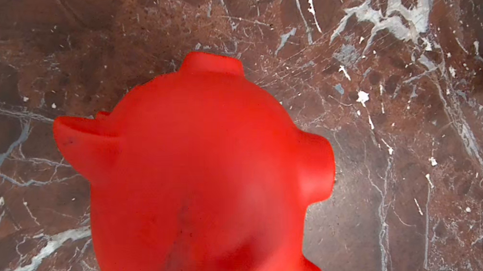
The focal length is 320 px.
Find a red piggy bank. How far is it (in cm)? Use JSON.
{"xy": [198, 162], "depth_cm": 11.2}
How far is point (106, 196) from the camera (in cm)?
12.2
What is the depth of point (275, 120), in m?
0.121
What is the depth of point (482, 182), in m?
0.270
